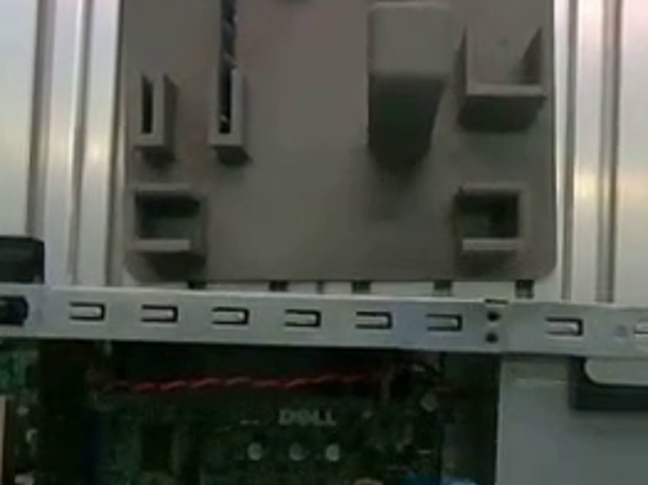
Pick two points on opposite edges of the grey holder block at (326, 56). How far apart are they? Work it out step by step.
Actual span ≈ 20.7 cm
Endpoints: (121, 60), (553, 53)
Span in pixels = √((553 − 121)² + (60 − 53)²) = 432 px
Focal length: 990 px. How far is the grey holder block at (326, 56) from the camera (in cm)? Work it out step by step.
Depth = focal length × actual span / span in pixels = 990 × 20.7 / 432 = 47.4 cm
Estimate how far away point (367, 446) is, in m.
0.457
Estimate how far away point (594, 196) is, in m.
0.485
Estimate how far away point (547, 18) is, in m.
0.481
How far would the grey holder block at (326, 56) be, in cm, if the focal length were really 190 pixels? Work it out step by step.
Depth = focal length × actual span / span in pixels = 190 × 20.7 / 432 = 9.1 cm
